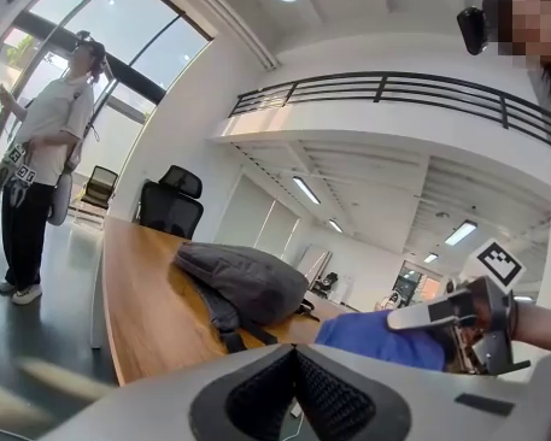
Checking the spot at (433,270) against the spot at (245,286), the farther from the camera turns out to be the spot at (433,270).
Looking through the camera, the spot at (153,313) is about twenty-six centimetres away.
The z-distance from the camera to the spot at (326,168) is three hundred forty-three centimetres.
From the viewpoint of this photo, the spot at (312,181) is three hundred ninety-two centimetres away.
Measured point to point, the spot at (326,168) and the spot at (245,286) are three hundred forty-two centimetres apart.
